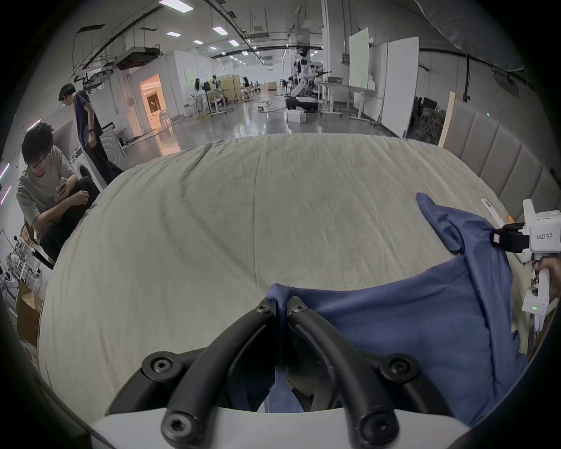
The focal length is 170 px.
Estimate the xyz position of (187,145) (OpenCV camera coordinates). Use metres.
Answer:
(-1.655, -1.421, 2.438)

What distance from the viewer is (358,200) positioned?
1.226 ft

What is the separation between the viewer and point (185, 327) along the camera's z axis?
19.8cm

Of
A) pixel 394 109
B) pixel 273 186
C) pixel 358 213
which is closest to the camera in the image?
pixel 358 213

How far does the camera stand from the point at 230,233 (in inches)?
12.73

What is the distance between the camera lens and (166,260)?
11.07 inches

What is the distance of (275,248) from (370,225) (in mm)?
204

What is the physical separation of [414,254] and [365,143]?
57.4 centimetres

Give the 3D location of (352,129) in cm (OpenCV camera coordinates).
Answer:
(120.2, -161.5, 232.2)

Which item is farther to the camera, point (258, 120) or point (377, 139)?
point (258, 120)

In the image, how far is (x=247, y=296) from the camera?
0.778ft

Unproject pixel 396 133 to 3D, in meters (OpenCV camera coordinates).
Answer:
(1.839, -1.460, 1.965)

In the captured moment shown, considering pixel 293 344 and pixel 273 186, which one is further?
pixel 273 186

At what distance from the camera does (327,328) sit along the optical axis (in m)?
0.068

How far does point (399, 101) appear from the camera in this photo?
162.6 cm

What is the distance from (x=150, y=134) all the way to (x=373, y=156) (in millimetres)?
6339

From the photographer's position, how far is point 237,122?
9.567ft

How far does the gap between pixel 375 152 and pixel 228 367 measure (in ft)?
2.442

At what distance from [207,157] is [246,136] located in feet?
6.646

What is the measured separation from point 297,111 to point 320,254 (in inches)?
114.15

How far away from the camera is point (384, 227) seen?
31.5cm

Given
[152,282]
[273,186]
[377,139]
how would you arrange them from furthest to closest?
[377,139]
[273,186]
[152,282]

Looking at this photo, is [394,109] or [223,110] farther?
[223,110]
